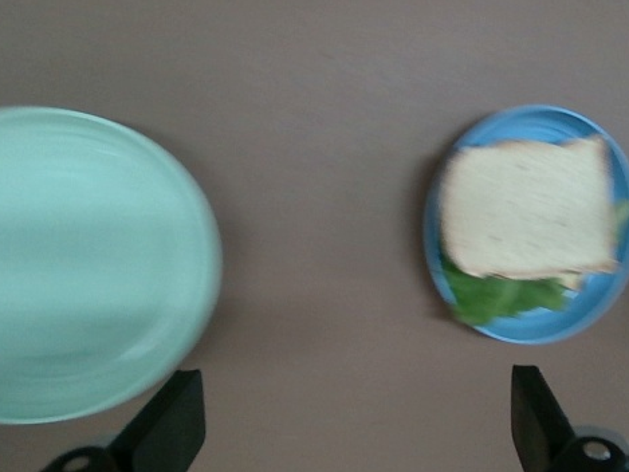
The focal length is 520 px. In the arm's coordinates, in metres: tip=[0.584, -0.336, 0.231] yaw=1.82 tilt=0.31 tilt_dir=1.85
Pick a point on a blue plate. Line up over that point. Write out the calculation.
Blue plate: pixel (91, 256)
Where the gripper would land: (283, 243)
Gap right in the image ≈ -0.128 m
Gap up in the image ≈ 0.003 m
Image right, in the arm's axes = (cos(yaw), sin(yaw)) = (cos(1.82), sin(1.82)) = (-0.247, 0.969)
Image up, in the arm's axes = (-sin(yaw), cos(yaw)) = (-0.969, -0.247)
Move = gap right × image right + gap up × image up = -0.128 × (-0.247, 0.969) + 0.003 × (-0.969, -0.247) = (0.029, -0.125) m
New position = tip + move = (0.584, -0.336) + (0.029, -0.125) = (0.613, -0.461) m
Length of the move = √(0.029² + (-0.125)²) = 0.128 m
Already lined up (within 0.02 m)? 0.128 ≥ 0.02, so no
